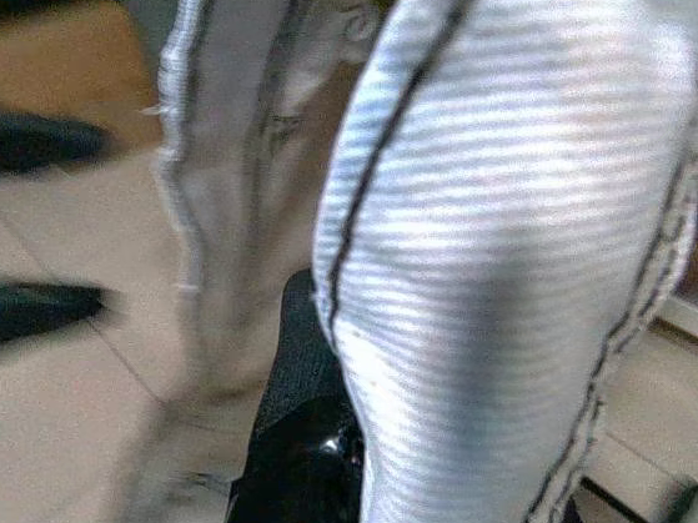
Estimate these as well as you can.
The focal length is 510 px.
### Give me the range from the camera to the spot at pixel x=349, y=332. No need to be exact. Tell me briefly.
Roughly 6 cm.

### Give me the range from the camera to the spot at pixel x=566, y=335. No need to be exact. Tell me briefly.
Roughly 6 cm.

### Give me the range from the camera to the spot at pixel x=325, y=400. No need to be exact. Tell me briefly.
Roughly 7 cm.

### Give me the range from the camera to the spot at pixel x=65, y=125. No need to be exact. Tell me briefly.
Roughly 18 cm.

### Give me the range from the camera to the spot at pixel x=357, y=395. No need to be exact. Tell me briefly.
Roughly 6 cm.

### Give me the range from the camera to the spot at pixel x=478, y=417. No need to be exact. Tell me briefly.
Roughly 6 cm.

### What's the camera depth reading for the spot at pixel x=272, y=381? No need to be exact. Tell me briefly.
Roughly 7 cm from the viewpoint.

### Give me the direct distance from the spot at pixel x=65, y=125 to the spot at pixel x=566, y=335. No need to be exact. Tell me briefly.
Estimated: 19 cm.

